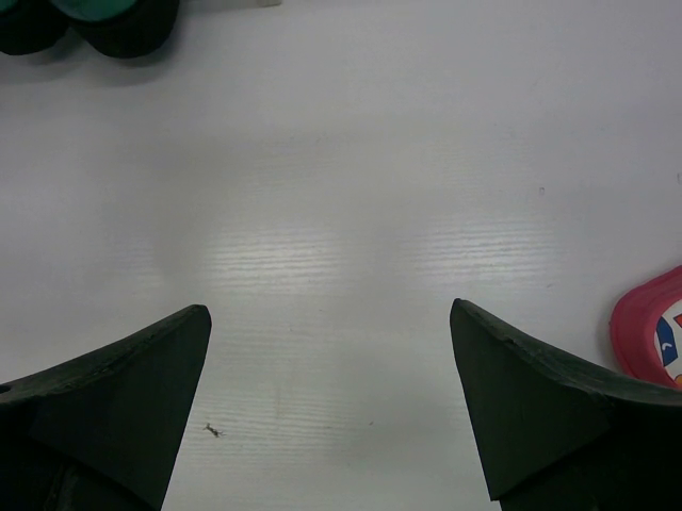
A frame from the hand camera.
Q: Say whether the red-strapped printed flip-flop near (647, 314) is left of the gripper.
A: no
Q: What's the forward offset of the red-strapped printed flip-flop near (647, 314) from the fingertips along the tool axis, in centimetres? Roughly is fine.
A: 5 centimetres along the approach axis.
